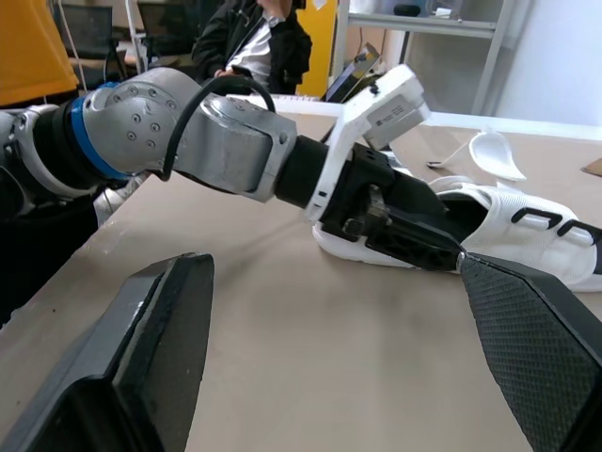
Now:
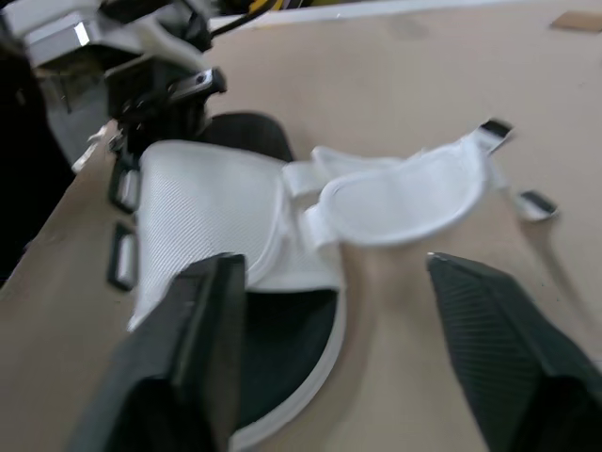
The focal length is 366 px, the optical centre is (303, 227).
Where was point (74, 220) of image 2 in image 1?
[89, 281]
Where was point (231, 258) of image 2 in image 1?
on the gripper
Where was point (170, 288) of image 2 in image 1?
on the gripper
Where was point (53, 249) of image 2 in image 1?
[59, 308]
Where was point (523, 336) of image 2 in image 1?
on the gripper
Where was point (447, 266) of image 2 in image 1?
on the gripper
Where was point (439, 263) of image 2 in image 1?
on the gripper
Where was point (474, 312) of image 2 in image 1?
on the gripper
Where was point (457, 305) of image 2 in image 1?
on the gripper
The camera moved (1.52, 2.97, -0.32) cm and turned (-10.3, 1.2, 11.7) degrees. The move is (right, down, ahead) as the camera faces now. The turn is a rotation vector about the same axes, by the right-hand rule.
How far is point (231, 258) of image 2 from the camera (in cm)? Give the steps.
Same point in image 1: it moves with the camera, so can't triangulate
Depth by eye ≈ 9.1 cm
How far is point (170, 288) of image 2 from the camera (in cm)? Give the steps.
Same point in image 1: it moves with the camera, so can't triangulate
Depth by eye ≈ 7.3 cm
